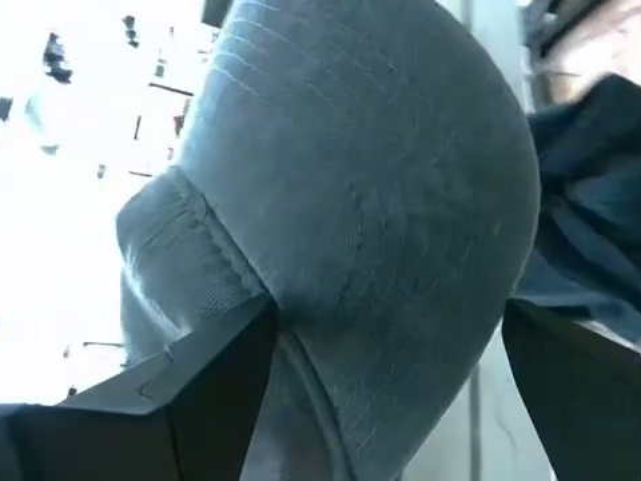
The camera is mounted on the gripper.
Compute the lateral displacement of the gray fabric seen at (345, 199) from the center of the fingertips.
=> 1.3 centimetres to the left or so.
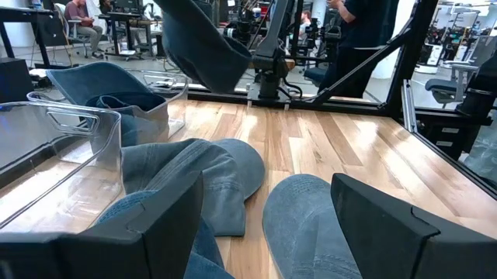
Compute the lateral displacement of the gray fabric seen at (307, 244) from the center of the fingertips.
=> 3.9 centimetres to the right or so.
